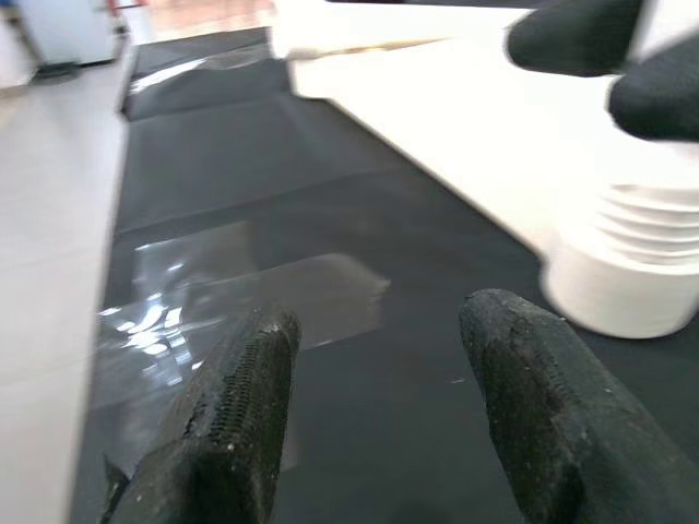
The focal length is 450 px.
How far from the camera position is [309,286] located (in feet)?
0.78

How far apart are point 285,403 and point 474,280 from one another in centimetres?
17.0

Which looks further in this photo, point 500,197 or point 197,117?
point 197,117

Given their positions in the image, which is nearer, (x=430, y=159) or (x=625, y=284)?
(x=625, y=284)

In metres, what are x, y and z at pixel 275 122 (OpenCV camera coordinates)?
(-0.074, -0.134, 0.427)

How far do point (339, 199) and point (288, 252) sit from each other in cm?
6.5

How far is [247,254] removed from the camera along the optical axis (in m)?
0.27

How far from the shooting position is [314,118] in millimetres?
427

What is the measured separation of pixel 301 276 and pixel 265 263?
0.085 feet

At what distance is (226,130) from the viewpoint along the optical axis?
0.42m

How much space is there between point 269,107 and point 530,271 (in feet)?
1.09

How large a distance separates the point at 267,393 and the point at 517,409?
41 millimetres

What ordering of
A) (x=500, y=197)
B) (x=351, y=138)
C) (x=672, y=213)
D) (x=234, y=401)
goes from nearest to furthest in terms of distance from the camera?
(x=234, y=401) < (x=672, y=213) < (x=500, y=197) < (x=351, y=138)

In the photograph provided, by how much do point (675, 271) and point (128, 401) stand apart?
233 mm

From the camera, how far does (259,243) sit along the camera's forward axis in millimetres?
273

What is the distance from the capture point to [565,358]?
0.220 feet

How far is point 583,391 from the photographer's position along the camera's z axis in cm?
6.2

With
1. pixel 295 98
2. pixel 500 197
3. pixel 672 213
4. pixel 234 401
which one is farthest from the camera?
pixel 295 98

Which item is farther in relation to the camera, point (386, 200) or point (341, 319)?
point (386, 200)

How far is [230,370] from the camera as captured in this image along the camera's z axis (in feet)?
0.23

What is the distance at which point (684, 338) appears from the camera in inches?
7.62

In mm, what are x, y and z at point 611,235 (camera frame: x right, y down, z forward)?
(107, -11, 183)

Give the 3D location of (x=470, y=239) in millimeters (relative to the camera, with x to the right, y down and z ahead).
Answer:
(69, -13, 261)
